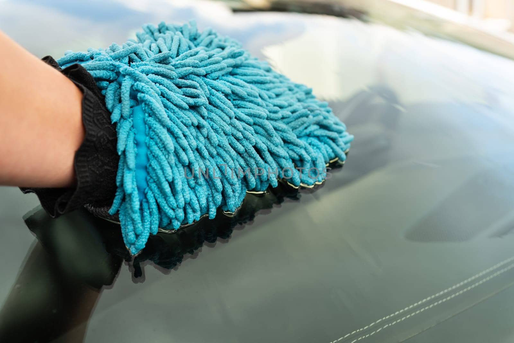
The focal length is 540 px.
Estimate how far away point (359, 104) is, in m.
0.497
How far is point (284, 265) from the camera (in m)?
0.367
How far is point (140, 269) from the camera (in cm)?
35.8
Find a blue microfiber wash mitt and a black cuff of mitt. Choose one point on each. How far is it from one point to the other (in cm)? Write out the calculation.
Blue microfiber wash mitt: pixel (203, 126), depth ≈ 36.9 cm
Black cuff of mitt: pixel (88, 153), depth ≈ 33.2 cm
Difference in the image plane ≈ 6.9 cm
Depth difference = 36.9 - 33.2 = 3.7 cm
Straight-line distance = sqrt(difference in the image plane^2 + depth difference^2) = sqrt(6.9^2 + 3.7^2) = 7.8 cm
